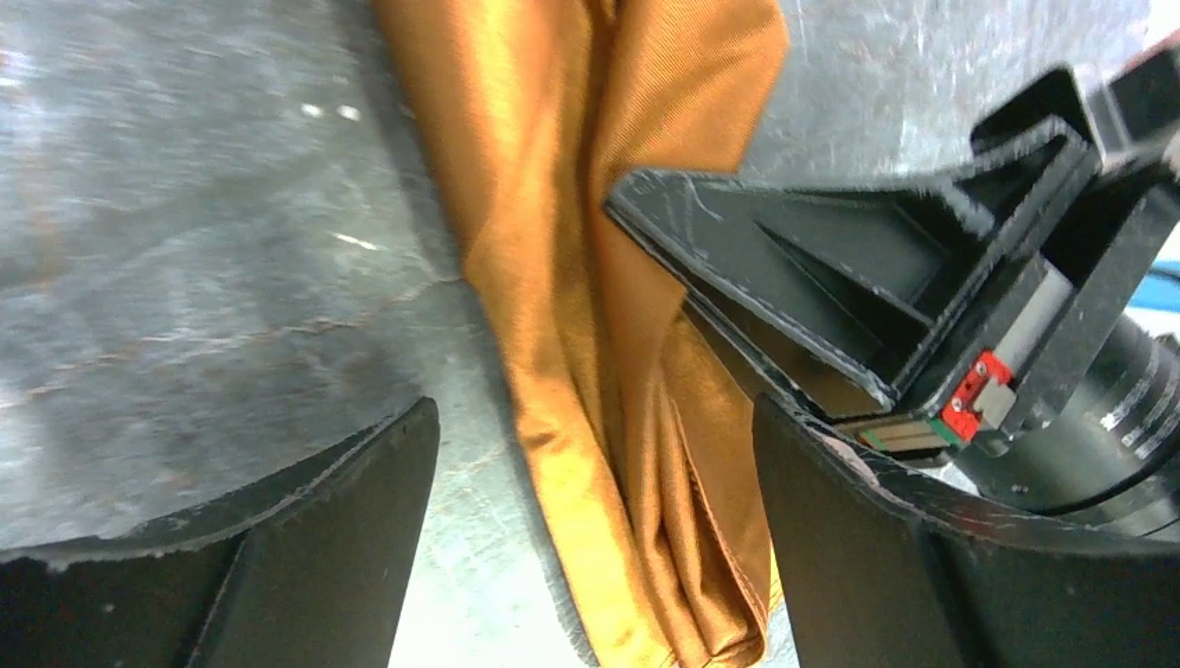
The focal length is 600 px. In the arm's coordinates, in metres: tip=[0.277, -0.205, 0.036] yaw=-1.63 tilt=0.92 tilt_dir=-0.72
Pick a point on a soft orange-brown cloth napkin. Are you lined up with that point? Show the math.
Soft orange-brown cloth napkin: pixel (567, 91)
Where the gripper would land, going straight down: (546, 393)
Offset right in the picture: about 0.005 m
Offset up in the picture: about 0.078 m
Picture right, in the arm's axes = (cos(yaw), sin(yaw)) = (cos(-1.63), sin(-1.63)) = (-0.059, -0.998)
Picture up, in the arm's axes = (-sin(yaw), cos(yaw)) = (0.998, -0.059)
Move = offset right * picture right + offset up * picture up = 0.005 * (-0.059, -0.998) + 0.078 * (0.998, -0.059) = (0.078, -0.010) m
Goal = tip + move = (0.277, -0.205) + (0.078, -0.010) = (0.355, -0.215) m
Distance to move = sqrt(0.078^2 + (-0.010)^2) = 0.079 m
Lined up (within 0.02 m)? 0.079 >= 0.02, so no
